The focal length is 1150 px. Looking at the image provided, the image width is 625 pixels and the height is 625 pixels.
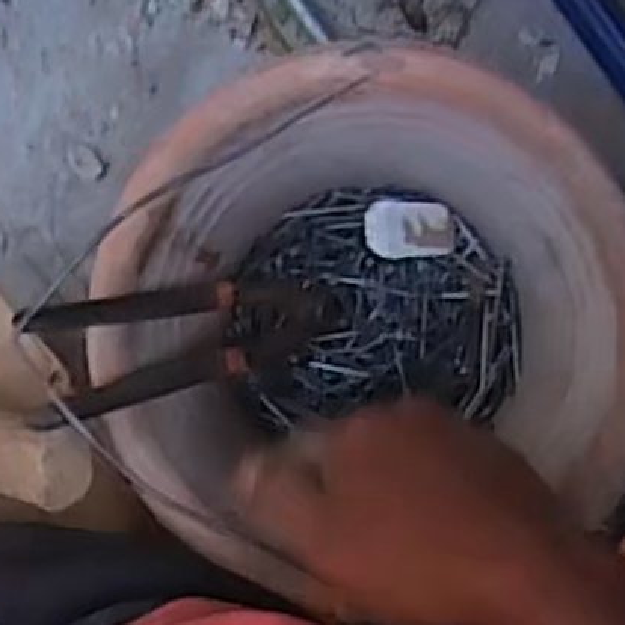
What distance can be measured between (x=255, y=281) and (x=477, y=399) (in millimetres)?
139

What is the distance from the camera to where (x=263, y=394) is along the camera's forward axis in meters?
0.63

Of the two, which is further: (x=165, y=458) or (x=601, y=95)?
(x=601, y=95)

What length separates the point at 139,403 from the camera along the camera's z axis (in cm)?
52.8

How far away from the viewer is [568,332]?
572 millimetres

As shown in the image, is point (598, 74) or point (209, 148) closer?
point (209, 148)

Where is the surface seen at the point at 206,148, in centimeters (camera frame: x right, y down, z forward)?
(-4.9, -7.5, 53.1)

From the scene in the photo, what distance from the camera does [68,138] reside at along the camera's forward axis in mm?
689

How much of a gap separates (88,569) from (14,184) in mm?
287

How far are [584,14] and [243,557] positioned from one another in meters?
0.39

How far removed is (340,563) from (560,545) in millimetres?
79

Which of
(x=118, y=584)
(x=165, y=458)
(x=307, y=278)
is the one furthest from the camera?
(x=307, y=278)

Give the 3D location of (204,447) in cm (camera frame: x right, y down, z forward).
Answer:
(-5.4, 6.7, 57.6)

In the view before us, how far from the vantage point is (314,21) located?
68.7 centimetres

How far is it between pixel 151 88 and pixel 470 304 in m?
0.23

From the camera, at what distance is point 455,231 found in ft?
2.12

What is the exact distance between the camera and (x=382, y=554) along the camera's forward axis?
0.41 meters

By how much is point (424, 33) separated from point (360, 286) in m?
0.17

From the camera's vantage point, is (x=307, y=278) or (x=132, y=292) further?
(x=307, y=278)

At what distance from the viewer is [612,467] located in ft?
1.65

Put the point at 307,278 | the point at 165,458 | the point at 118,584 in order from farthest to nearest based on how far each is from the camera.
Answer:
the point at 307,278 > the point at 165,458 > the point at 118,584

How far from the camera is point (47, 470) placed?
1.584 feet

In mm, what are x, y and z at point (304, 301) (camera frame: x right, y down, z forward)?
(-4, -6, 632)
